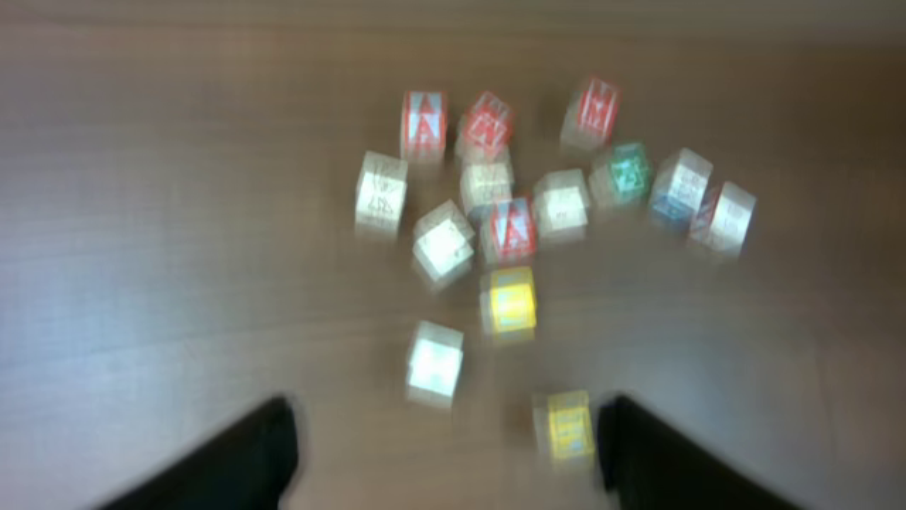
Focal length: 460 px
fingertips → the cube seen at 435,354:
20.3 cm.
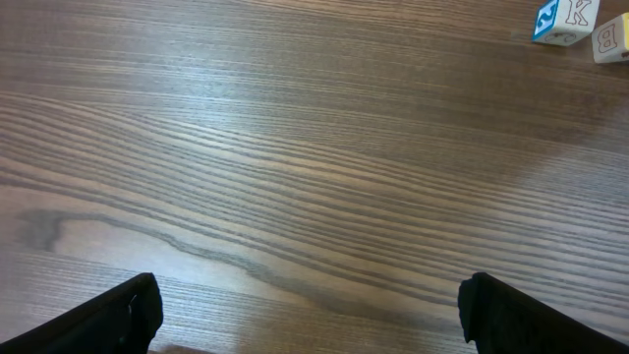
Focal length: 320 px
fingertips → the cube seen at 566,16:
30.0 cm.
